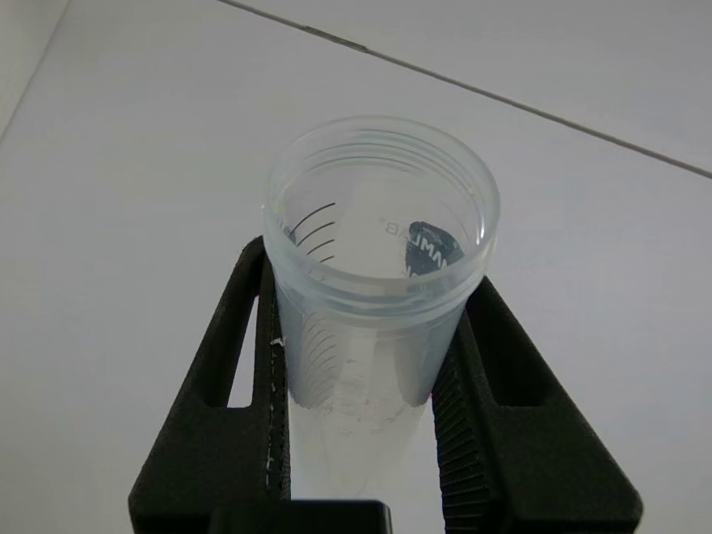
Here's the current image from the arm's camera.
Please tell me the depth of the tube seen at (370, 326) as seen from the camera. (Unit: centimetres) Estimated at 11.7 centimetres.
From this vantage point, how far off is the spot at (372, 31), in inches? I'd estimate 14.5 inches.
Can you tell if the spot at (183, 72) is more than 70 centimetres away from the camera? No.
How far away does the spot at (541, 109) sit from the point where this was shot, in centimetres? Around 37.8 centimetres.
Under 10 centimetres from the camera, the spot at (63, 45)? No.
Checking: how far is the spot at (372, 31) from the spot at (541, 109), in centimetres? Close to 12.9 centimetres.
